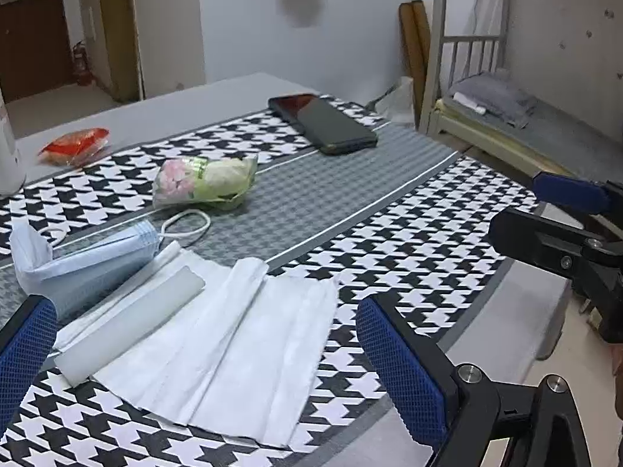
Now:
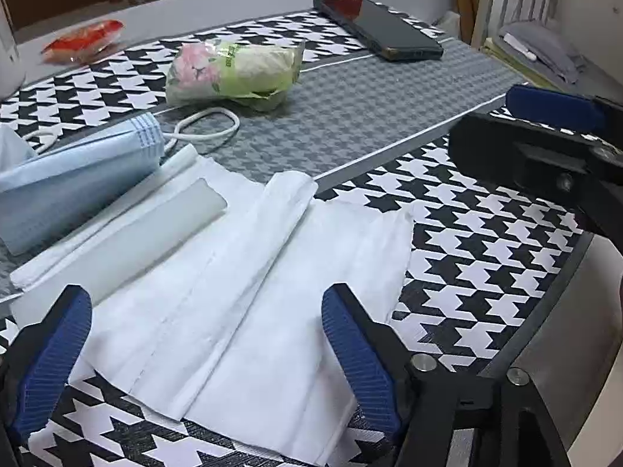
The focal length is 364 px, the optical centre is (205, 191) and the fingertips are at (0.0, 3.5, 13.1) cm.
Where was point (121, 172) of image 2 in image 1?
[128, 264]
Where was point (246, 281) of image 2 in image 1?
[221, 335]
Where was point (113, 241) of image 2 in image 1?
[125, 313]
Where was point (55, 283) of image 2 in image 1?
[84, 343]
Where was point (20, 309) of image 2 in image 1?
[62, 364]
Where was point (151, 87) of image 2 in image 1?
[138, 191]
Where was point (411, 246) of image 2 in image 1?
[339, 302]
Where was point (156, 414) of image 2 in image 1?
[170, 423]
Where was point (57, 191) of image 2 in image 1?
[83, 278]
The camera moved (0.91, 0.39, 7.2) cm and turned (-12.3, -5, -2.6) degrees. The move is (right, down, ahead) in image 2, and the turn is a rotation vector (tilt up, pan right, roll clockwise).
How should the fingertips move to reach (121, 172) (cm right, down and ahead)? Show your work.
In image 1: (128, 264)
Lens distortion: small
With the camera's turn undone = (128, 264) rotated by (12.3, 5, 2.6) degrees = (160, 182)
Parallax in x = 160 − 121 = 39 px
Pixels from centre = 160 − 205 = -45 px
Depth = (focal length × move right − pixels from centre × move ahead) / parallax = (364 × 0.91 − (-45) × 7.2) / 39 = (331.24 − (-324)) / 39 = 655.24 / 39 = 16.8 cm
Right of the camera = (x − centre x) × depth / focal length = (121 − 205) × 16.8 / 364 = -3.9 cm
Down from the camera = (y − centre y) × depth / focal length = (172 − 191) × 16.8 / 364 = -0.9 cm
Offset = (right, down, depth) − fingertips = (-3.9, -0.9, 16.8) − (0.0, 3.5, 13.1) = (-3.9, -4.4, 3.7) cm
Between the fingers? no
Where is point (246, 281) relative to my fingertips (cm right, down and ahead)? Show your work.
In image 1: (221, 335)
Lens distortion: too large to triangulate
Depth ≈ 14.1 cm
Right of the camera = (x − centre x) × depth / focal length = (246 − 205) × 14.1 / 364 = 1.6 cm
Down from the camera = (y − centre y) × depth / focal length = (281 − 191) × 14.1 / 364 = 3.5 cm
Offset = (right, down, depth) − fingertips = (1.6, 3.5, 14.1) − (0.0, 3.5, 13.1) = (1.6, 0.0, 1.0) cm
Between the fingers? maybe
